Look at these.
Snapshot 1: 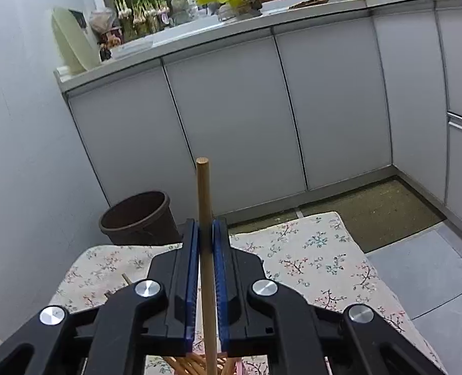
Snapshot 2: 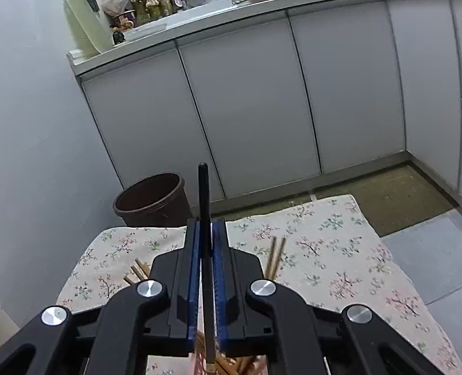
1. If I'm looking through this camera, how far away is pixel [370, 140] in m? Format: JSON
{"answer_m": 1.113}
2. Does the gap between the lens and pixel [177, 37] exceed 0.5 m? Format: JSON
{"answer": true}
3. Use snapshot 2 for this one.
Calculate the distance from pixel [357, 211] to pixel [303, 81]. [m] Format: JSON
{"answer_m": 0.587}
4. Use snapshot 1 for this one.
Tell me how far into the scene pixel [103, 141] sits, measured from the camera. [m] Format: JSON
{"answer_m": 1.056}
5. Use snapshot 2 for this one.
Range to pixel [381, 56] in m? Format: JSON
{"answer_m": 0.950}
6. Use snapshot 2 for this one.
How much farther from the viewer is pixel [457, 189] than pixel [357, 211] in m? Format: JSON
{"answer_m": 0.218}
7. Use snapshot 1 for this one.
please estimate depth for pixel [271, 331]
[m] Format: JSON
{"answer_m": 0.069}
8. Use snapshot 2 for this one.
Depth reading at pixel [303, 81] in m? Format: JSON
{"answer_m": 1.002}
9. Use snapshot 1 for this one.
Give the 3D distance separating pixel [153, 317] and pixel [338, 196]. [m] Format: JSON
{"answer_m": 1.246}
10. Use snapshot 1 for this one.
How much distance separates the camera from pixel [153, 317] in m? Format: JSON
{"answer_m": 0.072}
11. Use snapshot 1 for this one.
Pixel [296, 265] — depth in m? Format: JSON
{"answer_m": 0.532}
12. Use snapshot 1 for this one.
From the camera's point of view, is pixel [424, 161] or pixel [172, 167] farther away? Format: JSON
{"answer": "pixel [172, 167]"}
